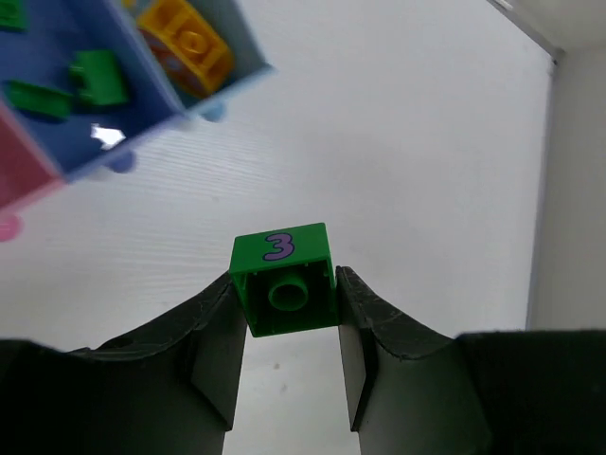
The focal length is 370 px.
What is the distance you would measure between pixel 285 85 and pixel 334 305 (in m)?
0.270

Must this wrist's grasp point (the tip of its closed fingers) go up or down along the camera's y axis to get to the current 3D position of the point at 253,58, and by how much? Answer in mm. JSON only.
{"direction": "up", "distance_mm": 137}

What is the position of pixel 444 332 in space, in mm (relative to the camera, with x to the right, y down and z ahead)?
(202, 144, 537)

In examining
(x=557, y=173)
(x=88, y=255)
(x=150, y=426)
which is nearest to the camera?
(x=150, y=426)

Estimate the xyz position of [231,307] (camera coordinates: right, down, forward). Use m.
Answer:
(-0.022, 0.022, 0.111)

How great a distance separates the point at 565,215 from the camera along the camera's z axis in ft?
2.393

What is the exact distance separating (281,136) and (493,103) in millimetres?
403

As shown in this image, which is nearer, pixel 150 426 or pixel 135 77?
pixel 150 426

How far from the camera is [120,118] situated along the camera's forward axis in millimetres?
260

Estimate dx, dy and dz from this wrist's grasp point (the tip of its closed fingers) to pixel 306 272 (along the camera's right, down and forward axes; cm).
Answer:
(0.6, -0.2, -1.8)

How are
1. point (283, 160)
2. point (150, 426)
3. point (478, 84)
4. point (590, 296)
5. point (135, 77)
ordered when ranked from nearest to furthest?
point (150, 426) < point (135, 77) < point (283, 160) < point (478, 84) < point (590, 296)

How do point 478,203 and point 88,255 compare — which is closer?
point 88,255

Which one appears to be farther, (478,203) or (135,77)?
(478,203)

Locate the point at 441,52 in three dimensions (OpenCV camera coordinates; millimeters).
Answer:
(179, -237, 483)

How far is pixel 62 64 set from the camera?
0.239 meters

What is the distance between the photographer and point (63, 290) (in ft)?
0.826

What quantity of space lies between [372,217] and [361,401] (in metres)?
0.363

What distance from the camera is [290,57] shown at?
0.345 meters

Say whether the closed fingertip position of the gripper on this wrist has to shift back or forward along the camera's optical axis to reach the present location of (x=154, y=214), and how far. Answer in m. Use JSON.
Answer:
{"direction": "forward", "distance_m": 0.134}

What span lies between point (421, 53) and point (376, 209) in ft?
0.686

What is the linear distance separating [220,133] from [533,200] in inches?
24.35

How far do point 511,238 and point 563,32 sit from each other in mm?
391

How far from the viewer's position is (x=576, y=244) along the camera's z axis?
71.3 centimetres

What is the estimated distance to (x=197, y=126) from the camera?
29.8cm

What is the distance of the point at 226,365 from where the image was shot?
0.344ft

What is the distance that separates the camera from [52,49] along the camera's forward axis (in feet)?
0.772

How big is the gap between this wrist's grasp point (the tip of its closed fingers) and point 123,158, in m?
0.150
